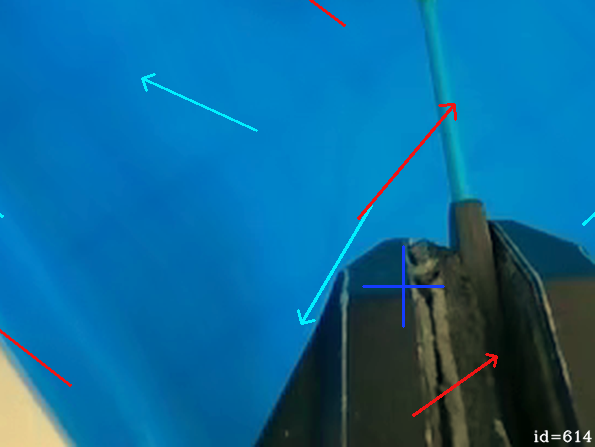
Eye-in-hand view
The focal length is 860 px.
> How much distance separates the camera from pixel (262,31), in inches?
about 7.8 inches
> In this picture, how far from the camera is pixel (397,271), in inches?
about 3.1 inches
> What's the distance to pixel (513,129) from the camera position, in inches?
about 7.9 inches
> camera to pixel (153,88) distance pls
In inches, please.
about 7.5 inches
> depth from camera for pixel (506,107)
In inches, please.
about 8.0 inches
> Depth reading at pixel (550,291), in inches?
about 2.8 inches
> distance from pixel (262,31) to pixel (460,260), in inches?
about 4.9 inches
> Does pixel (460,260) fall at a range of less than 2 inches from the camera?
no
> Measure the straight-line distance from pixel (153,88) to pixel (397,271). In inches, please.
about 4.9 inches
